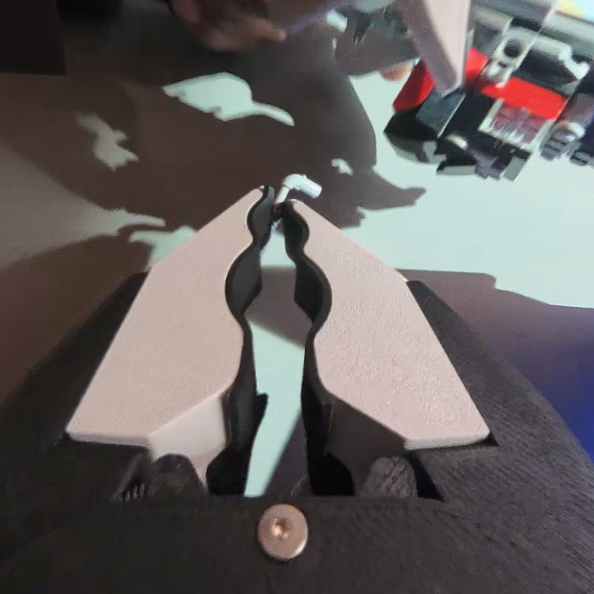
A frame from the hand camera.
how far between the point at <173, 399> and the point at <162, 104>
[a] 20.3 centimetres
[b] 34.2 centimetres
a
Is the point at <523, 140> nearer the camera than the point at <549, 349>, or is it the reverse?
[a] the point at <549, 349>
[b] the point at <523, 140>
b
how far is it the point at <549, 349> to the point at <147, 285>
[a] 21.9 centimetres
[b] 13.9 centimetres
b
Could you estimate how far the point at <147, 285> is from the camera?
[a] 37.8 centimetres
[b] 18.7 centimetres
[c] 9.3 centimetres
c
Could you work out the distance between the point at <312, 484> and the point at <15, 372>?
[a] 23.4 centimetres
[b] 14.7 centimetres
b
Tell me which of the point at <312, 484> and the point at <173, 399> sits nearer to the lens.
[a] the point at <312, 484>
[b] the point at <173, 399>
b
